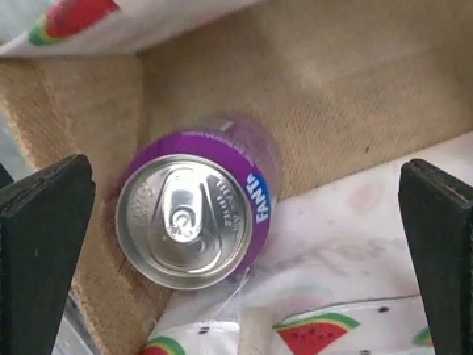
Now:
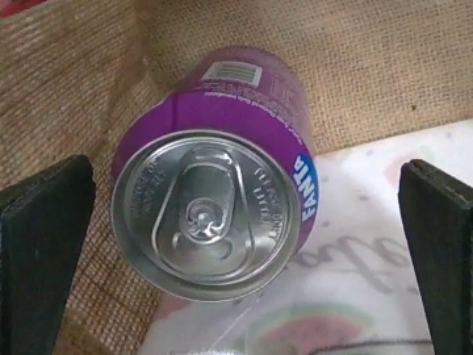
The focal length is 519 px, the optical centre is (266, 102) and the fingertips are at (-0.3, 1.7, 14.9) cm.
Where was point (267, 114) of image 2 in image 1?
[226, 145]
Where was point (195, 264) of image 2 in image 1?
[178, 259]
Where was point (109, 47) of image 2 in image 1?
[128, 102]
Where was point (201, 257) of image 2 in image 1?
[182, 253]
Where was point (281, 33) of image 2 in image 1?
[256, 99]
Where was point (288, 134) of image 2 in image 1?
[242, 158]
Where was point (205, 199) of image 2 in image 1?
[183, 207]
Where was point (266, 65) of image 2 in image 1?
[239, 120]
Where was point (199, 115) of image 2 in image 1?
[177, 145]
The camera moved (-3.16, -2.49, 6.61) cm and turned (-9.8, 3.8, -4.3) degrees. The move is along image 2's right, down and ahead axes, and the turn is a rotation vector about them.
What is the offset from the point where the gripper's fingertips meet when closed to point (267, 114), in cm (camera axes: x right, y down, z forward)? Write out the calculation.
Match in image 1: (226, 145)
Lens distortion: small
Corrected for the turn = (226, 145) rotated by (9.8, -3.8, 4.3) degrees = (191, 52)
Parallax in x = 191 - 267 = -76 px
Pixels from centre = 191 - 266 = -75 px
Depth = (focal length * move right - pixels from centre * move ahead) / parallax = (519 * (-3.16) - (-75) * 6.61) / (-76) = (-1640.04 - (-495.75)) / (-76) = -1144.29 / (-76) = 15.1 cm
Right of the camera = (x - centre x) * depth / focal length = (267 - 266) * 15.1 / 519 = 0.0 cm
Down from the camera = (y - centre y) * depth / focal length = (114 - 102) * 15.1 / 519 = 0.3 cm
From the fingertips = (right, down, depth) - fingertips = (0.0, 0.3, 15.1) - (-0.3, 1.7, 14.9) = (0.3, -1.4, 0.2) cm
Between the fingers? maybe
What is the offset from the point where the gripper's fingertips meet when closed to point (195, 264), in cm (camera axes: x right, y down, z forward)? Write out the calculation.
Match in image 1: (178, 259)
Lens distortion: small
Corrected for the turn = (178, 259) rotated by (9.8, -3.8, 4.3) degrees = (138, 159)
Parallax in y = 159 - 264 = -105 px
Pixels from centre = 159 - 102 = 57 px
Depth = (focal length * move down - pixels from centre * move ahead) / parallax = (519 * (-2.49) - 57 * 6.61) / (-105) = (-1292.31 - 376.77) / (-105) = -1669.08 / (-105) = 15.9 cm
Right of the camera = (x - centre x) * depth / focal length = (195 - 266) * 15.9 / 519 = -2.2 cm
Down from the camera = (y - centre y) * depth / focal length = (264 - 102) * 15.9 / 519 = 5.0 cm
From the fingertips = (right, down, depth) - fingertips = (-2.2, 5.0, 15.9) - (-0.3, 1.7, 14.9) = (-1.9, 3.3, 1.0) cm
Between the fingers? no
